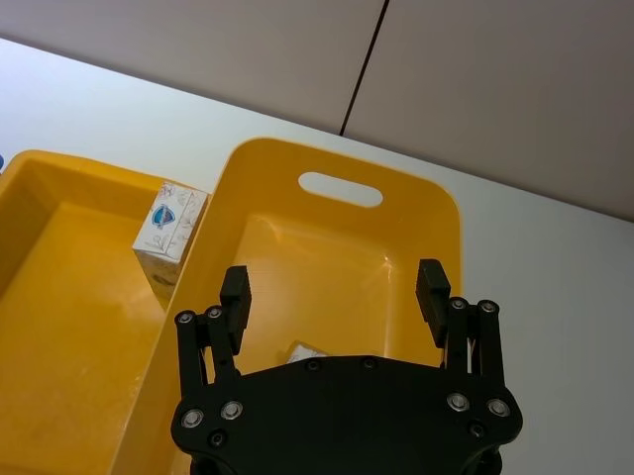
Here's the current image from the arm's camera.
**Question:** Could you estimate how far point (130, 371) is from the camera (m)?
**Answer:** Approximately 0.327 m

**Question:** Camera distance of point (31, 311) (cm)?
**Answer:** Approximately 33.1 cm

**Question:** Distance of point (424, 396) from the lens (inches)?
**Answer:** Approximately 4.3 in

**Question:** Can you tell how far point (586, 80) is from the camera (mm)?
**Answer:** Approximately 362 mm

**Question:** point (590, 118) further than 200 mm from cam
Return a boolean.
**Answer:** True

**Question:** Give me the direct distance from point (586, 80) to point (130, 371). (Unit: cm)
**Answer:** Approximately 48.9 cm

